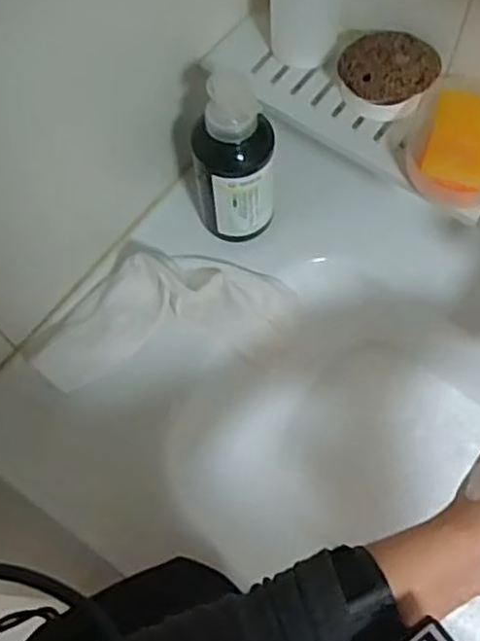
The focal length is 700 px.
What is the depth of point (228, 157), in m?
0.588
